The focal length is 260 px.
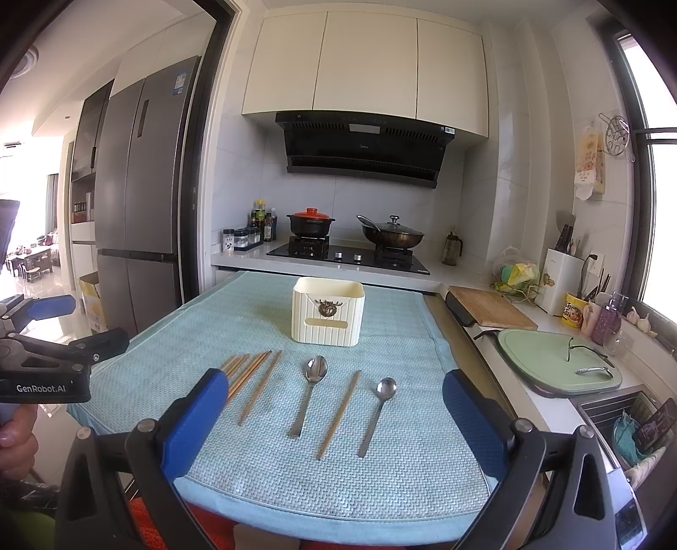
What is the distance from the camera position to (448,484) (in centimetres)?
25.7

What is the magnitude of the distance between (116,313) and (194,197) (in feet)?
3.433

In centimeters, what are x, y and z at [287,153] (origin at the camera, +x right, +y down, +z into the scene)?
(-27.1, -79.8, 131.9)

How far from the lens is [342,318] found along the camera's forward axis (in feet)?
1.893

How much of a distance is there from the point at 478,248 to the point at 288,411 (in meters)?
1.143

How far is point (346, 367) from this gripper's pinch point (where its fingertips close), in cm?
41.4

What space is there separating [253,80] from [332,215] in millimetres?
956

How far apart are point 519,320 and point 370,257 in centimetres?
80.9

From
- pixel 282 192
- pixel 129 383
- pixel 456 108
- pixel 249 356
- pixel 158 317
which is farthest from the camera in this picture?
pixel 282 192

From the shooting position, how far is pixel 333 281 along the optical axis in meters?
0.675

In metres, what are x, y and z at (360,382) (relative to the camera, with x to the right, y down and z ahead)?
(0.050, 0.173, 0.482)

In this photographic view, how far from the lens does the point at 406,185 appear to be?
1.435m

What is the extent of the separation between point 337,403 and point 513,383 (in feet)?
1.129

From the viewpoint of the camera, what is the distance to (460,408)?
0.309 feet

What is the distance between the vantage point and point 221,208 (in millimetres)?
1117

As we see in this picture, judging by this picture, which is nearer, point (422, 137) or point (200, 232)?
point (200, 232)

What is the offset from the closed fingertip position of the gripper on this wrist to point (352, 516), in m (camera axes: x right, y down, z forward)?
(0.021, 0.231, 0.095)

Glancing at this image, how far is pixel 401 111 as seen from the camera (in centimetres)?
97.6

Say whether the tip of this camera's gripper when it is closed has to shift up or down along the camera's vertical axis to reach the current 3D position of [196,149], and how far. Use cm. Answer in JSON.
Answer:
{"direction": "up", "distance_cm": 65.3}

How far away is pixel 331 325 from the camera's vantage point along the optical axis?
1.912ft

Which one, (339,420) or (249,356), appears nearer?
(339,420)

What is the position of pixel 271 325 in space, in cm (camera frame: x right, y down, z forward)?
(-16.5, 8.7, 66.7)

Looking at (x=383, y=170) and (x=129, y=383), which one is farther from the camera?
(x=383, y=170)

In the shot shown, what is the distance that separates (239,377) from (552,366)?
65.6cm

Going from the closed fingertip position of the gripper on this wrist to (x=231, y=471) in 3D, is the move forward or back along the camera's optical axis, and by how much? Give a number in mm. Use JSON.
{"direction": "forward", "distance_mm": 128}

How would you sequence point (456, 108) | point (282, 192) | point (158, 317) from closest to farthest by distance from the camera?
point (456, 108) < point (158, 317) < point (282, 192)

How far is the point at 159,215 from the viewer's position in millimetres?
1014
